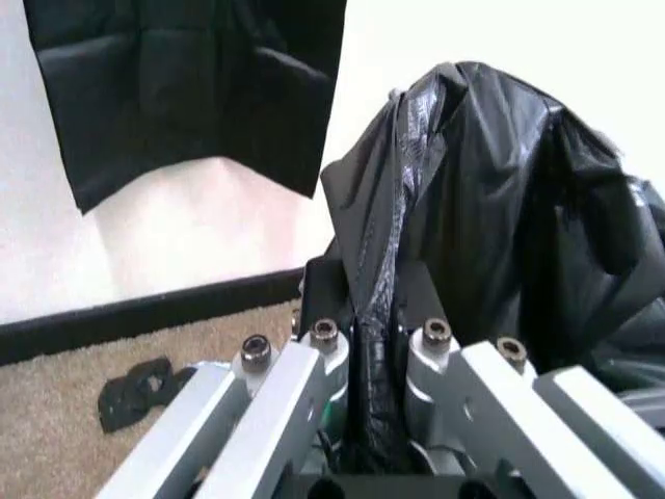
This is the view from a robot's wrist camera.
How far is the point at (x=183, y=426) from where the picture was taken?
2.5 inches

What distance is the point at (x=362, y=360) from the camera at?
3.7 inches

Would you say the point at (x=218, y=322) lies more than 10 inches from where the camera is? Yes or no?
Yes

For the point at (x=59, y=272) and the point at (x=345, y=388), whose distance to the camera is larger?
The point at (x=59, y=272)

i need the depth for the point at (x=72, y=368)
17.5 inches

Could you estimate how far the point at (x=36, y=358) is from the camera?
17.3 inches

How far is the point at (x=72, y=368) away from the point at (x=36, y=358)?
1.8 inches

